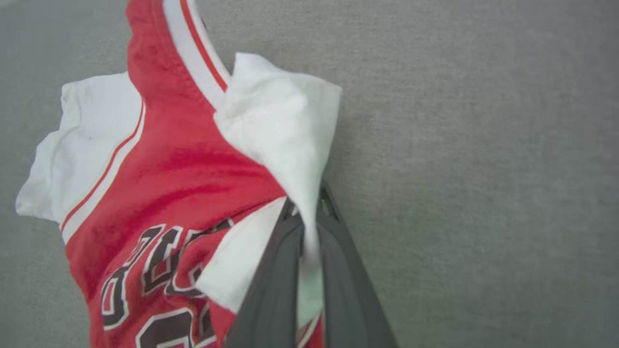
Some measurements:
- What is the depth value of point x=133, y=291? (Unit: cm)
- 12.0cm.
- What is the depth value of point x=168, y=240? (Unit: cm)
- 12.6cm.
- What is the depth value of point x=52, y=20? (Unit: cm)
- 29.1cm.
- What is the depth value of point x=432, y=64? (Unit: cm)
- 15.8cm.
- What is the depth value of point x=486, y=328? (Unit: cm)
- 11.5cm.
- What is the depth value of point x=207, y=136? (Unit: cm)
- 14.1cm.
